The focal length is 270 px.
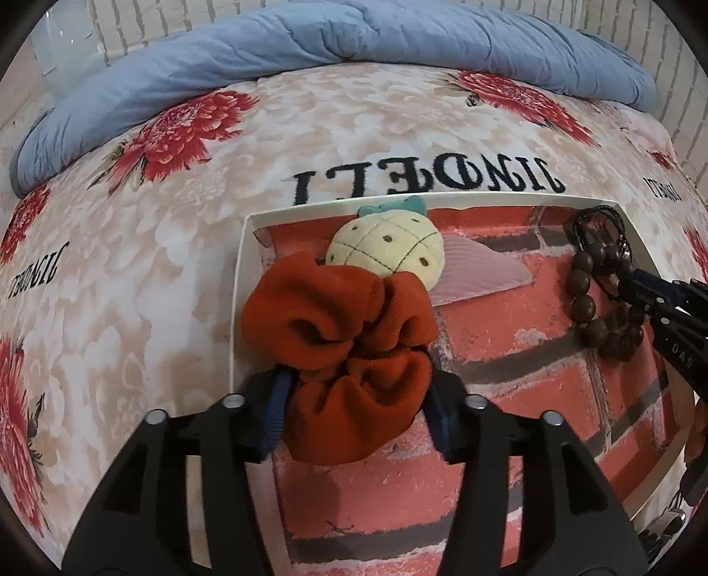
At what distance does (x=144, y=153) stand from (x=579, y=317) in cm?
49.9

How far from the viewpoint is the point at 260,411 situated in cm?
7.5

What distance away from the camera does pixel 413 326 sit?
0.095 m

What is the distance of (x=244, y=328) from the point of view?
8.4 cm

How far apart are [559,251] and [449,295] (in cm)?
12.4

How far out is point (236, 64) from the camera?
329 millimetres

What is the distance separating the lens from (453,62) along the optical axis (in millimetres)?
377

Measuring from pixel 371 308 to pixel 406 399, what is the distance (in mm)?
33

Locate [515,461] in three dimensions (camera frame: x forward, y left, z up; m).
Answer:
(0.104, -0.087, -0.096)

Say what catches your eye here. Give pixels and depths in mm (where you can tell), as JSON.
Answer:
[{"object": "shallow white tray", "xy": [236, 310]}, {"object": "rolled blue duvet", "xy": [354, 40]}, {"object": "pineapple plush clip", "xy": [387, 247], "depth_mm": 119}, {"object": "rust-orange scrunchie", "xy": [340, 318], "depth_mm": 86}, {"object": "pink triangular clip", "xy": [477, 274], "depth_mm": 142}]

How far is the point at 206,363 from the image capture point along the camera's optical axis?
13.6 cm

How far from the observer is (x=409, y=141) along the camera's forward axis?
9.28 inches

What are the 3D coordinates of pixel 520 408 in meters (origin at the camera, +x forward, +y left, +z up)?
(0.118, -0.091, -0.069)

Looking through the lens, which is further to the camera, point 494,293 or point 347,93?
point 347,93

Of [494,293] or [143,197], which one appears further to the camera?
[143,197]

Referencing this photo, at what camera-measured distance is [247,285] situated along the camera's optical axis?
13.3 cm

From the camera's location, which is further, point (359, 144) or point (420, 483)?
point (359, 144)

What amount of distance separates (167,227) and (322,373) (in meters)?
0.190
